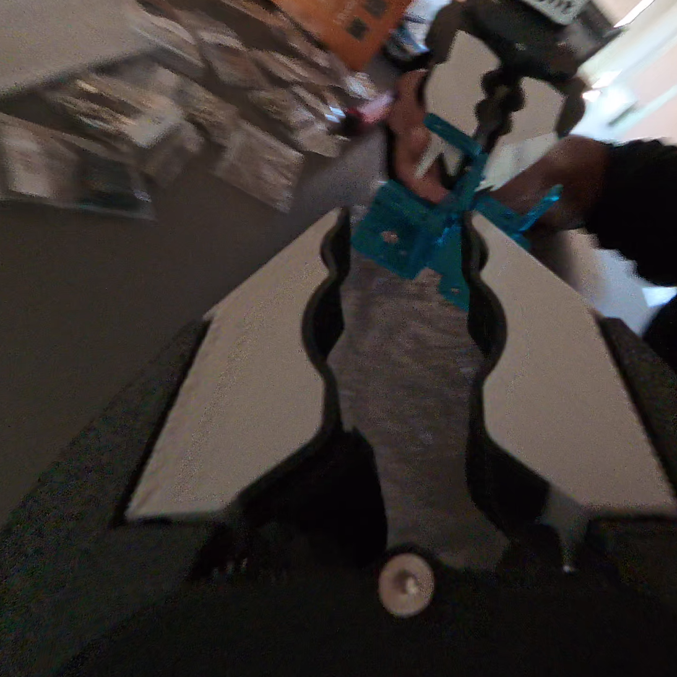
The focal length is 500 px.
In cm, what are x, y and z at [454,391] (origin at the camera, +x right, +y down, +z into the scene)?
(6.8, 2.8, 28.1)

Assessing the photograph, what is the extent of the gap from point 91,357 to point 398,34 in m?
0.469

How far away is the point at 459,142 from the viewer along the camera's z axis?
0.170 meters

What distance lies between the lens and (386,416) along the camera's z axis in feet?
0.797

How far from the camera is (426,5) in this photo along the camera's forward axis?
558 mm

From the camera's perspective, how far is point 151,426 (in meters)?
0.080

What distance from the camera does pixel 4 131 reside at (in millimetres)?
193

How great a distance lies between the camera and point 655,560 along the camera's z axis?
0.057 m

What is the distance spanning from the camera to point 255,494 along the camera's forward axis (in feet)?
0.231

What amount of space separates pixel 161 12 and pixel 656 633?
33.6 cm

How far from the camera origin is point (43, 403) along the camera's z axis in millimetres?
167

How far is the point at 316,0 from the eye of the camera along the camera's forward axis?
1.231ft

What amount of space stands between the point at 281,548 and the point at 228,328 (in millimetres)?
43

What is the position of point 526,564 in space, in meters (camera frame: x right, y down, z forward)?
(0.022, 0.025, 0.058)

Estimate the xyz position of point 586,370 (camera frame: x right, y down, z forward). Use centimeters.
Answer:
(4.2, 0.5, 7.9)
